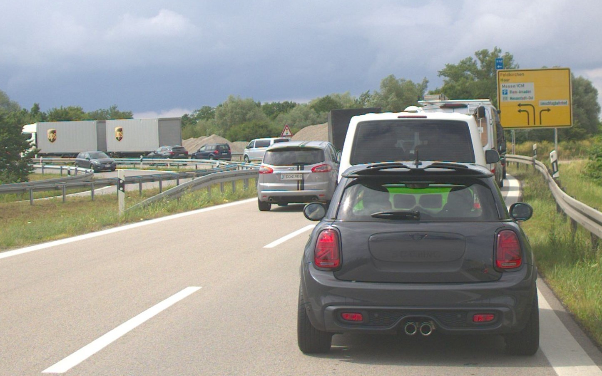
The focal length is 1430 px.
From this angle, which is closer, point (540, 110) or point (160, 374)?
point (160, 374)

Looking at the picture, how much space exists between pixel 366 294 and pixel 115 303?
4784mm

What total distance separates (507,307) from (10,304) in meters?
5.94

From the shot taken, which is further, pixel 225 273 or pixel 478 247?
pixel 225 273

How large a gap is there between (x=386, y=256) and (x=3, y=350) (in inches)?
122

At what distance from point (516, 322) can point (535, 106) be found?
69924 mm

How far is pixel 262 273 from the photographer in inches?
682

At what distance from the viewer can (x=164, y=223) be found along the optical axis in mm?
28521

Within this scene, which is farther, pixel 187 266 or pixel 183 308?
pixel 187 266

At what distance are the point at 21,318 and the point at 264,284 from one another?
3.88m

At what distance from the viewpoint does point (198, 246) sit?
72.4 ft

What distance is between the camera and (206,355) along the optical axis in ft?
34.9

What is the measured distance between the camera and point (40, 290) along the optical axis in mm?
15514

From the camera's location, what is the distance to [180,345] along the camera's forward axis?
11.2 metres

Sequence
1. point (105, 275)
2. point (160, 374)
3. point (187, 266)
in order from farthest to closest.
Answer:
point (187, 266)
point (105, 275)
point (160, 374)

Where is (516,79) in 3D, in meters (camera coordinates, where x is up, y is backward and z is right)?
(5.94, -78.79, 11.87)

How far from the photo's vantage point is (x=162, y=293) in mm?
15032

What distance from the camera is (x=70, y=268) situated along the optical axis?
18.3 metres

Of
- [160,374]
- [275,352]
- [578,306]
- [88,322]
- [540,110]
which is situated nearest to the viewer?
[160,374]

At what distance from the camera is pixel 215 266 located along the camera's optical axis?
18.3 metres

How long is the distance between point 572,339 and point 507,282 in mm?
1750

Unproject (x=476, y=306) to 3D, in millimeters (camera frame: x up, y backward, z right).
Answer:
(-814, -9883, 1214)

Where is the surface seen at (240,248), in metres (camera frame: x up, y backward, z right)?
(-0.89, -21.29, -0.90)
